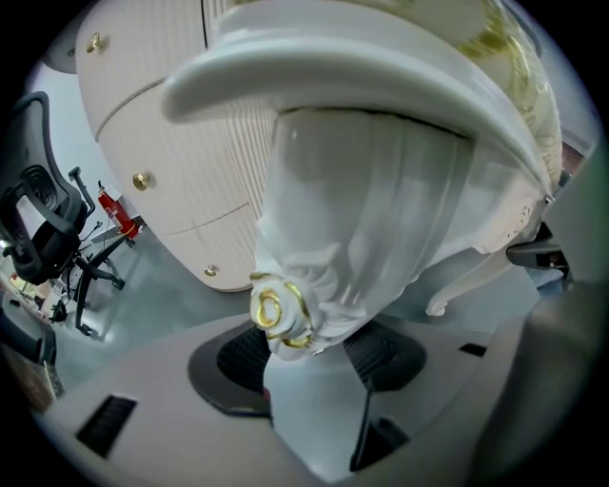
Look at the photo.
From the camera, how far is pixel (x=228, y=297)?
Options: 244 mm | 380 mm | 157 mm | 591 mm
380 mm
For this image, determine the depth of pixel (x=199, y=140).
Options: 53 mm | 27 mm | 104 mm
104 mm
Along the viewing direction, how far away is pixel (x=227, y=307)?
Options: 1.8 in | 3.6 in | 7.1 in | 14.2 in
14.2 in
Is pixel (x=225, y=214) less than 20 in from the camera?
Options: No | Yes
Yes
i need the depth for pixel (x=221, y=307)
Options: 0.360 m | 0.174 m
0.360 m
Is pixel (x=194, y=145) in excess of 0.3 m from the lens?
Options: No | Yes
No
